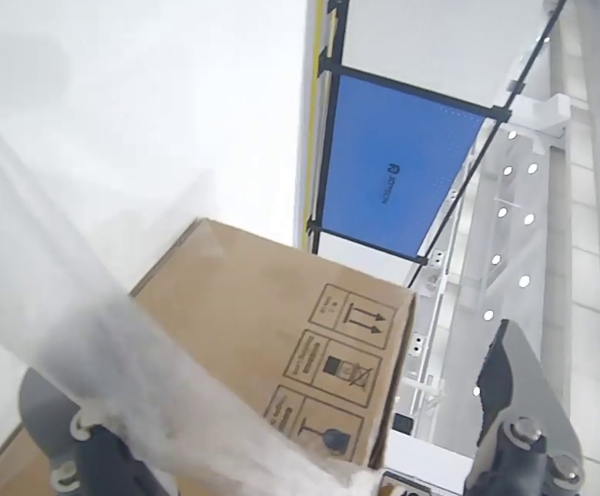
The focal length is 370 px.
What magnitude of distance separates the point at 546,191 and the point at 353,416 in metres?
7.692

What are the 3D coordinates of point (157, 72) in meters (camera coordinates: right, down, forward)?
(-0.070, -0.086, 0.195)

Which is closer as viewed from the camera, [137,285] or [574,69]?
[137,285]

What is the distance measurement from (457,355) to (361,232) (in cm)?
461.5

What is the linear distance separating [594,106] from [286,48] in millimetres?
7952

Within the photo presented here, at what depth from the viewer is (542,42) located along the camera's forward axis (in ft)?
6.312

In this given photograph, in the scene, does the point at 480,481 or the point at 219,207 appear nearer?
the point at 480,481

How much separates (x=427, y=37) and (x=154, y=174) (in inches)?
90.42

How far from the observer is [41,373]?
0.257 ft

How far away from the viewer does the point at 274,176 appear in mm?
401

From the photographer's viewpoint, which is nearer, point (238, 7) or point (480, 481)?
point (480, 481)

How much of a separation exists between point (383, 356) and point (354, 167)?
2725 millimetres

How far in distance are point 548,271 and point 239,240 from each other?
699.3 cm

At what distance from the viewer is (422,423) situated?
20.313ft

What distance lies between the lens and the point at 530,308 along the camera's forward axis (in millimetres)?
5874

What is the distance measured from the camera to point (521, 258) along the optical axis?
641.7 cm

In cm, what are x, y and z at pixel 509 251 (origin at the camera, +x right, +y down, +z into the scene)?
(385.3, 5.9, 663.5)

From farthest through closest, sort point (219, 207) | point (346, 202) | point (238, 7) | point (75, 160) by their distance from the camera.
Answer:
point (346, 202)
point (219, 207)
point (238, 7)
point (75, 160)

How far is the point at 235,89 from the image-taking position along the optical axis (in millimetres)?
273

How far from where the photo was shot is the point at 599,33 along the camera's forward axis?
6.374 metres

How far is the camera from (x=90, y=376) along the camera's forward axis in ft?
0.260

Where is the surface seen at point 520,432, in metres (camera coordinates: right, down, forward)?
(0.048, 0.039, 0.072)

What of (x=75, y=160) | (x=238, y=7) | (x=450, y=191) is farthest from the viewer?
(x=450, y=191)
